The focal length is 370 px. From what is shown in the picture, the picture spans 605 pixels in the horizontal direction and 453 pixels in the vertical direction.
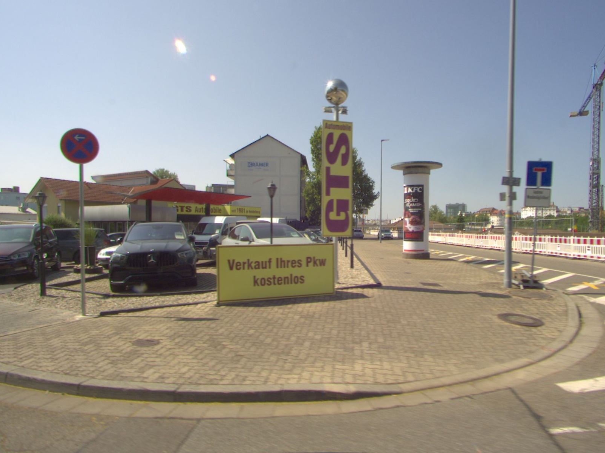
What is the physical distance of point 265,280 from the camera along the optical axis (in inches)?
289

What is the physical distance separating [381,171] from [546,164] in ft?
95.4

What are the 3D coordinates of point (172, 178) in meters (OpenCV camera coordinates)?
(-15.76, -5.65, 46.81)

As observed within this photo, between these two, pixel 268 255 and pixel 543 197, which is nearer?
pixel 268 255

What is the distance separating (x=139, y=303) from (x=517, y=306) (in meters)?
7.32

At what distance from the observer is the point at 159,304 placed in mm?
7293

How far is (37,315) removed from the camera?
6894 mm

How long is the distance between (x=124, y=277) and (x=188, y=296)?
1.92 m

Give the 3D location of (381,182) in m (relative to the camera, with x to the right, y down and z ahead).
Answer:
(8.02, -4.28, 37.16)

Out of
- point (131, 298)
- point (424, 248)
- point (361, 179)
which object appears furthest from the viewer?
point (361, 179)

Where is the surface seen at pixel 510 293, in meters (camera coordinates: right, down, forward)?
(4.73, 1.46, 8.12)

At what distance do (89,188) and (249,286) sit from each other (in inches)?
1663

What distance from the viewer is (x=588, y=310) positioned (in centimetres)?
693

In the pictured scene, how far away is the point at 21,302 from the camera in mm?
8268

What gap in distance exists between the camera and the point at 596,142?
190ft

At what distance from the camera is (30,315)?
6.97 meters

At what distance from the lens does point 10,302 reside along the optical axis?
8367mm

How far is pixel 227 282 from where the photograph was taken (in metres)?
7.18

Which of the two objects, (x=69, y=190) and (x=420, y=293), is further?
(x=69, y=190)

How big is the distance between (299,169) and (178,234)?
47498 millimetres

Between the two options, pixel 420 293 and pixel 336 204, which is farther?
pixel 336 204

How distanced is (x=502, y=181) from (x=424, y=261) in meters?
7.80

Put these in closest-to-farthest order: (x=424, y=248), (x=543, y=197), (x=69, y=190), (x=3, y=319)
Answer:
(x=3, y=319) → (x=543, y=197) → (x=424, y=248) → (x=69, y=190)
